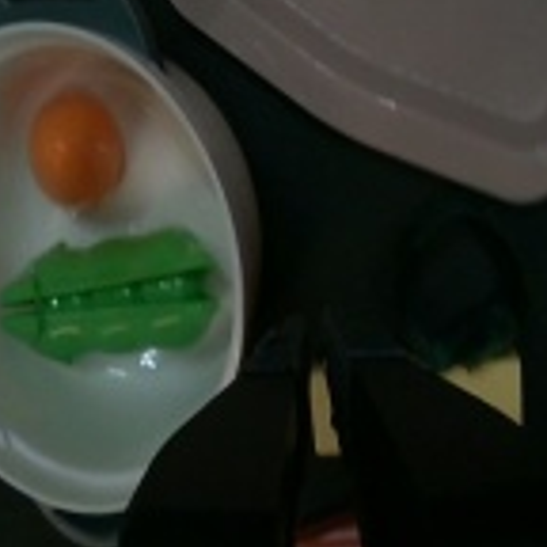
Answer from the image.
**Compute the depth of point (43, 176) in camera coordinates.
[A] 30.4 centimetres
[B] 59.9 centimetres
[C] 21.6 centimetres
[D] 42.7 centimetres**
C

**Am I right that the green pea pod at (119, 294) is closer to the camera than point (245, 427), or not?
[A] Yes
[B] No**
B

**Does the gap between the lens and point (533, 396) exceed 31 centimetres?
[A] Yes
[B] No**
B

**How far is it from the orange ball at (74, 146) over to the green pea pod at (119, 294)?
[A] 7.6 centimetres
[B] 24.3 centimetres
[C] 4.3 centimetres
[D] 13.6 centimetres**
C

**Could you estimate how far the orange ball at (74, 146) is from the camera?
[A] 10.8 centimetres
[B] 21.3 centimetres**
B

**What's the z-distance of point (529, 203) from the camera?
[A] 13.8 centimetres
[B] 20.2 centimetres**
B

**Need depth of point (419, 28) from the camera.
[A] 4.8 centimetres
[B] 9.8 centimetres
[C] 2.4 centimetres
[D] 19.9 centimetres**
D

